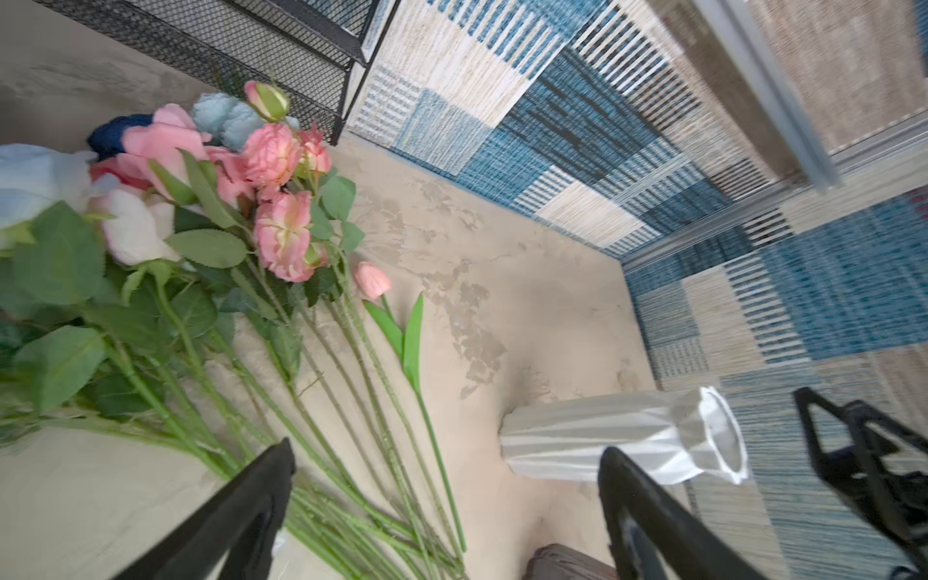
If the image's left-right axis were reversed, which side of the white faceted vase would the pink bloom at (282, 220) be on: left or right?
right

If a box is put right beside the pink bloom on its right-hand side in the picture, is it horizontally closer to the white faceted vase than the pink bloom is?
yes

